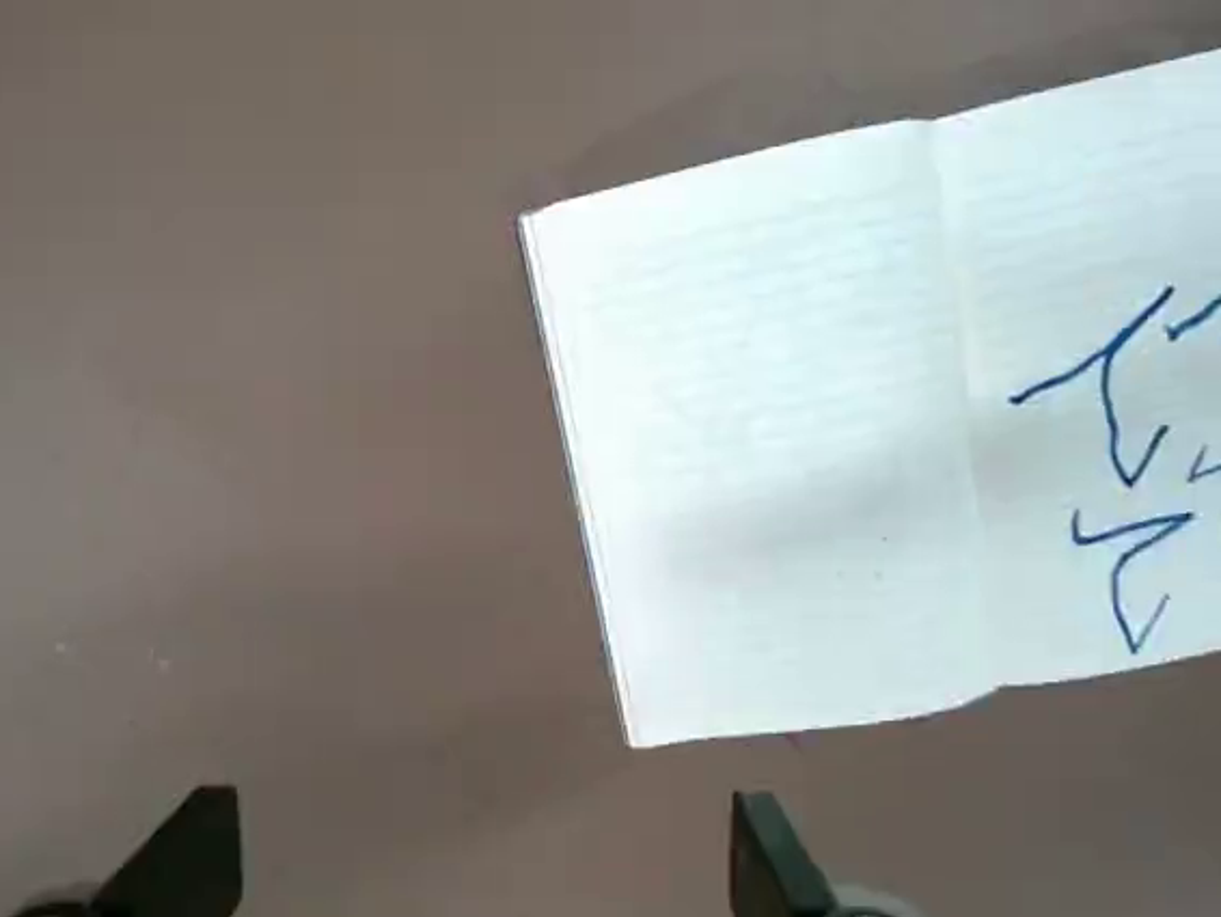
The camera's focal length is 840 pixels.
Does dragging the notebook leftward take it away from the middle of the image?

no

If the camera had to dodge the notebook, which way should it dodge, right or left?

left

